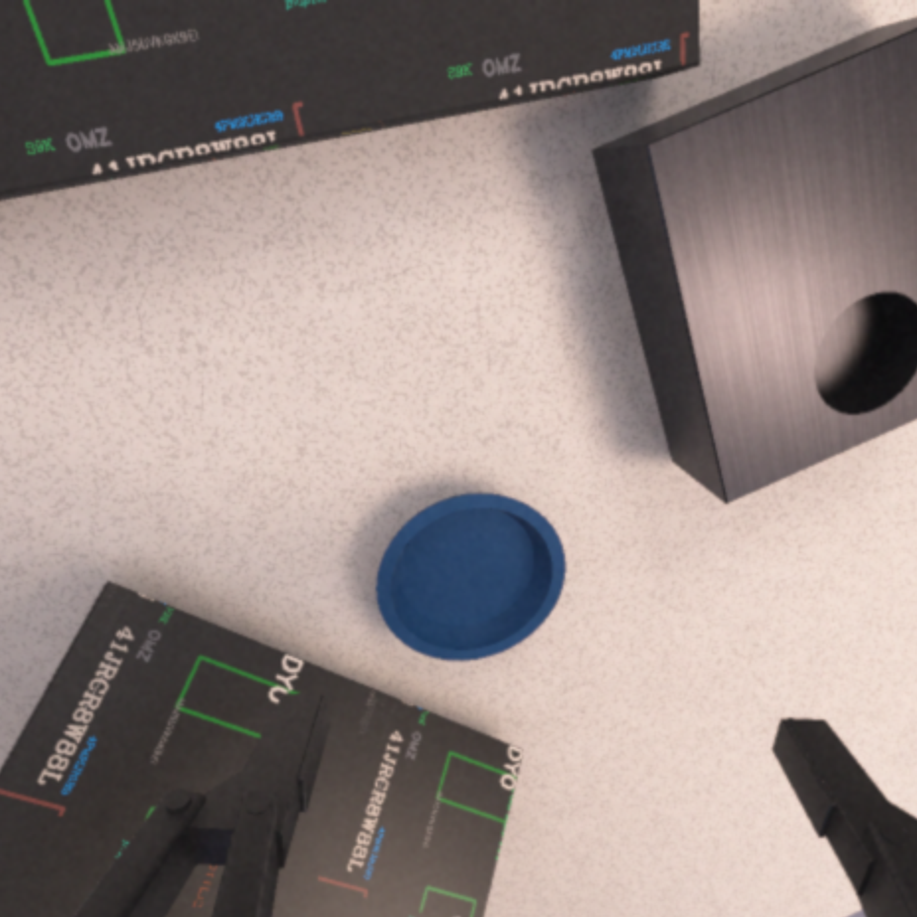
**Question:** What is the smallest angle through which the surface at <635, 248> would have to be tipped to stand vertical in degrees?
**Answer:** 0

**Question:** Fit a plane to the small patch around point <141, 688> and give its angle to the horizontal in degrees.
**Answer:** 42

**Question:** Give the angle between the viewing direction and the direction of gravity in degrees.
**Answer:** 25

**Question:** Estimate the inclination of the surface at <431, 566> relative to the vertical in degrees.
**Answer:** 90

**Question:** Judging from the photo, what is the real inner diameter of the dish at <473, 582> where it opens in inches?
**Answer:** 2.0

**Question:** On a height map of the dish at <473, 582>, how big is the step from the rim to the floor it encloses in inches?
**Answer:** 0.3

